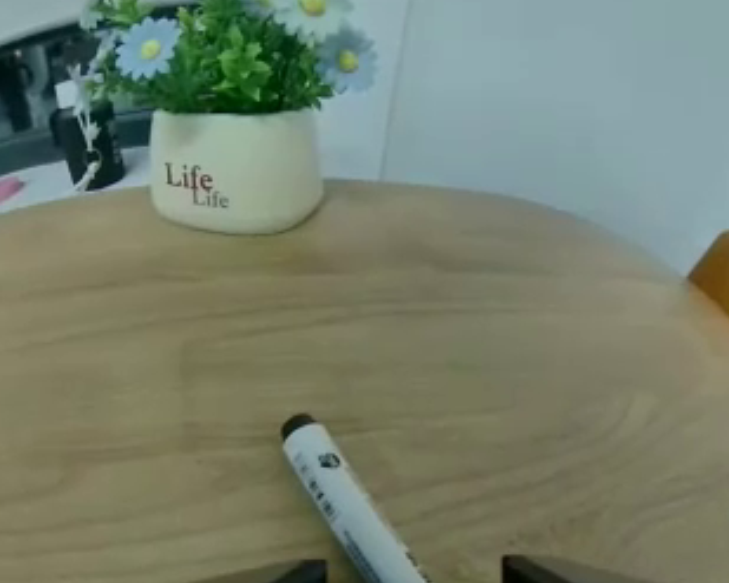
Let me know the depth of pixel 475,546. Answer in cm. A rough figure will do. roughly 10 cm
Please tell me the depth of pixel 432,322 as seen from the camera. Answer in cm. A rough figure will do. roughly 20 cm
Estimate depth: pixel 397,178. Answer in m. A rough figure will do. roughly 0.52 m
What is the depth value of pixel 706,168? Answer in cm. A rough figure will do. roughly 53 cm
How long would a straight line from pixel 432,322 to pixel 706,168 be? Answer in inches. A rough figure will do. roughly 30 in
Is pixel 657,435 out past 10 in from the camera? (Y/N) N
